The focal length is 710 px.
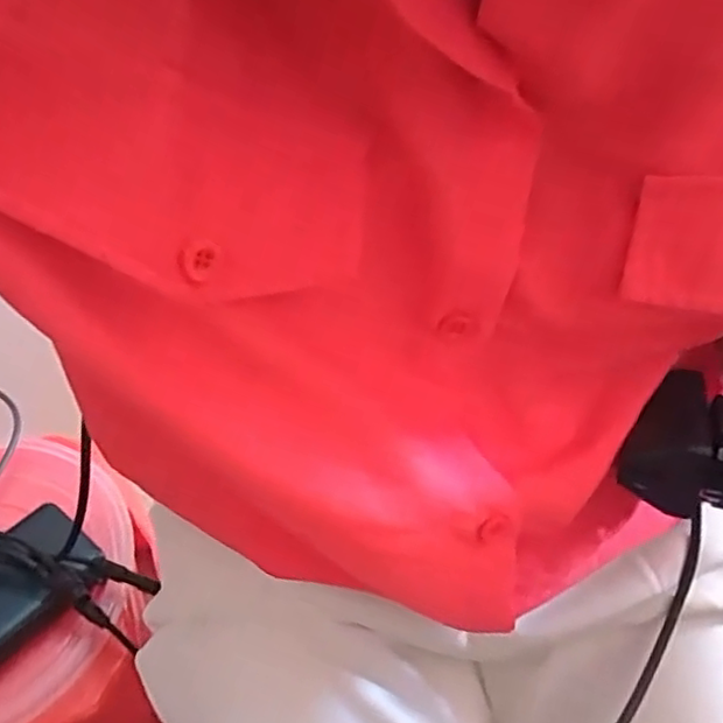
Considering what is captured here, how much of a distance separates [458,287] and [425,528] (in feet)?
0.276

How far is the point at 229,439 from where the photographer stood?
8.66 inches

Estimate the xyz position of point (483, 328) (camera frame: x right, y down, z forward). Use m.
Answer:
(0.042, -0.011, 0.248)

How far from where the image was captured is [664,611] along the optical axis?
0.347 m

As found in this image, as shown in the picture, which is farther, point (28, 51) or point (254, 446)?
point (254, 446)

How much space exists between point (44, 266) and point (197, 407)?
0.061 metres

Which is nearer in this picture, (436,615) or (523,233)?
(523,233)

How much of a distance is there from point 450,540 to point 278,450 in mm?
73

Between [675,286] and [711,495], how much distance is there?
100 millimetres

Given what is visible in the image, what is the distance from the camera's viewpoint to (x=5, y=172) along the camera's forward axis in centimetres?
15.9

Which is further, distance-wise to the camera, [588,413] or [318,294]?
[588,413]

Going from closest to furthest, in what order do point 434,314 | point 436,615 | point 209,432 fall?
point 209,432 → point 434,314 → point 436,615

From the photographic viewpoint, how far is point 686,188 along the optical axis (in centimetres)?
21.6

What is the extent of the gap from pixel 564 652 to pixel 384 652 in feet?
0.311

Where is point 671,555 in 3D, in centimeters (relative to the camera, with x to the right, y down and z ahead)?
(15.1, 9.6, 35.2)

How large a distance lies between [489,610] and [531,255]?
136 millimetres

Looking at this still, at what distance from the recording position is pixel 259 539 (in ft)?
0.879

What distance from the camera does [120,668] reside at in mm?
447

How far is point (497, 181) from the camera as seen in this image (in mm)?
219

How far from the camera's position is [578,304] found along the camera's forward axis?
238mm

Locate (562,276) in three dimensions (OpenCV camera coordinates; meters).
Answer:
(0.064, -0.027, 0.234)

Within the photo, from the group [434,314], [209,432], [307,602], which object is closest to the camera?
[209,432]

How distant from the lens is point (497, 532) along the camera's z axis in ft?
0.845
